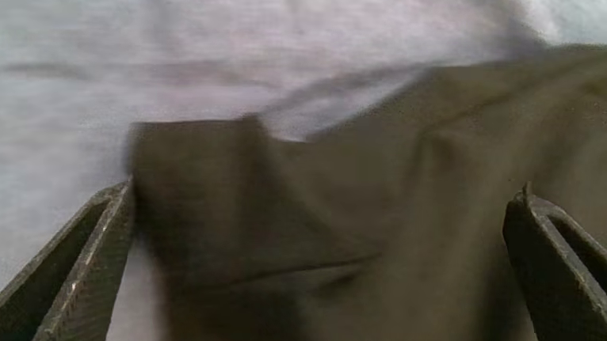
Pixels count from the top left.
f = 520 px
How far is pixel (x=262, y=206) from where the picture was taken? A rough figure will do.
14 cm

How far is pixel (x=18, y=13) from where the picture was taken? A rough figure will do.
13 cm

How far is pixel (x=131, y=164) from where the picture was taken? A rough figure will do.
13 cm

How far is pixel (x=447, y=38) from where the picture was taken? A rough figure will do.
16 cm

How far is pixel (x=354, y=153) from where the picture was taken? A rough figure will do.
15 cm

How far is pixel (x=280, y=87) from where the picture was taken? A rough figure will do.
14 cm

